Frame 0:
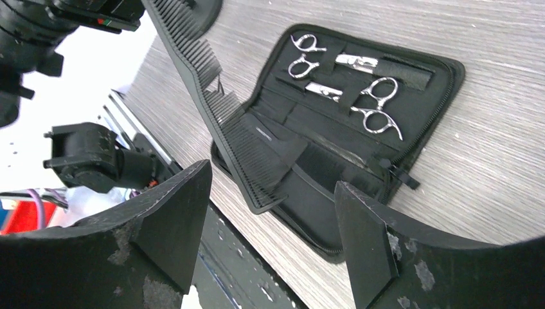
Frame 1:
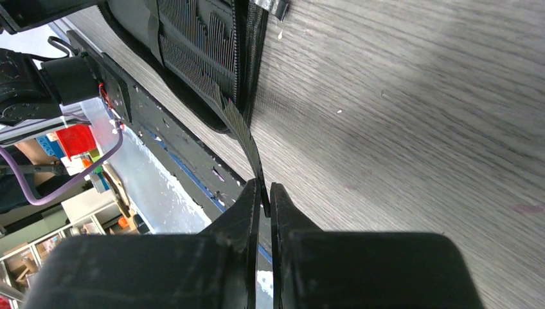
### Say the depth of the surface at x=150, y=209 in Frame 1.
60.8 cm

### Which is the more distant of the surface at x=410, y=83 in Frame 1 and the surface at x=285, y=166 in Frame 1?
the surface at x=285, y=166 in Frame 1

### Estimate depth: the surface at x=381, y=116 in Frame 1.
12.0 cm

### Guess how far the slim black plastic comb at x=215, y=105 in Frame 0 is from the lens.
16.7 cm

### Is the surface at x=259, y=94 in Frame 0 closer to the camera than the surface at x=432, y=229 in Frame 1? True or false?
false

